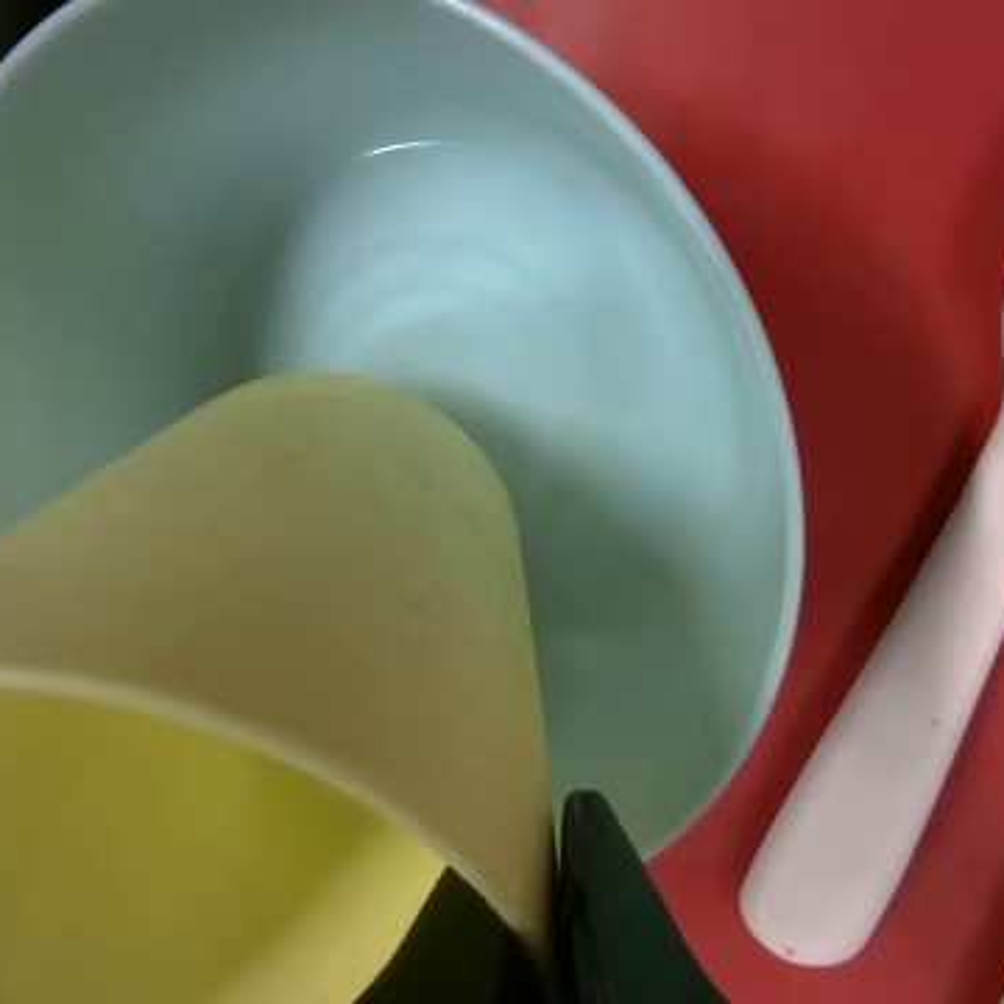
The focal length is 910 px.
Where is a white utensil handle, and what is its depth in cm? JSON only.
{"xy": [840, 840], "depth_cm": 14.6}
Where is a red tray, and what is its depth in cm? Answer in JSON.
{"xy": [860, 124], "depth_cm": 11.8}
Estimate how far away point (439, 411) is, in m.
0.145
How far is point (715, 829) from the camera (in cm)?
16.3
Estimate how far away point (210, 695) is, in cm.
6.0
